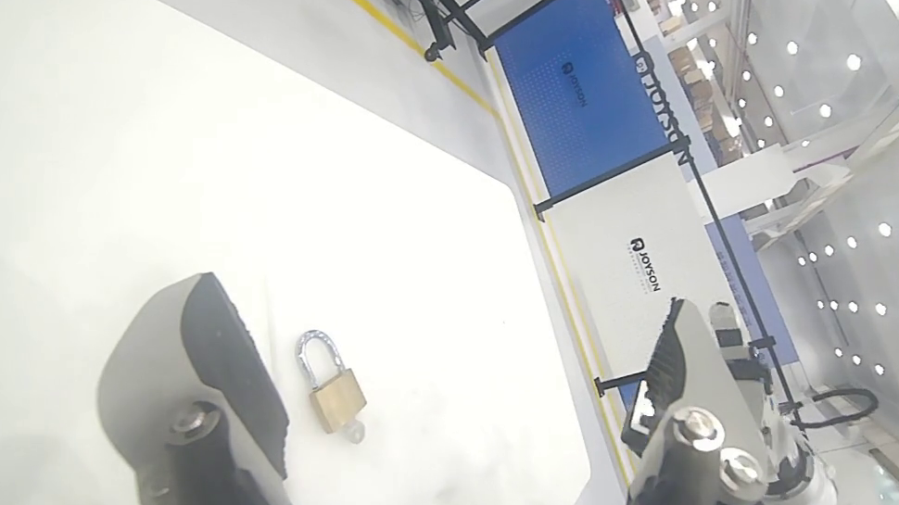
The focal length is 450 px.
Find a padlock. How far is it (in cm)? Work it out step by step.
Pixel: (338, 399)
Edge pixels: (306, 332), (357, 442)
Span in the image = sqrt((357 - 306)^2 + (442 - 332)^2) = 121 px
True span ≈ 9.9 cm
Distance from the camera = focal length * true span / span in the image = 450 * 9.9 / 121 = 36.8 cm
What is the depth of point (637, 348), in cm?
309.5
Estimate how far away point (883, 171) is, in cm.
524.3
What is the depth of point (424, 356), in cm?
48.1
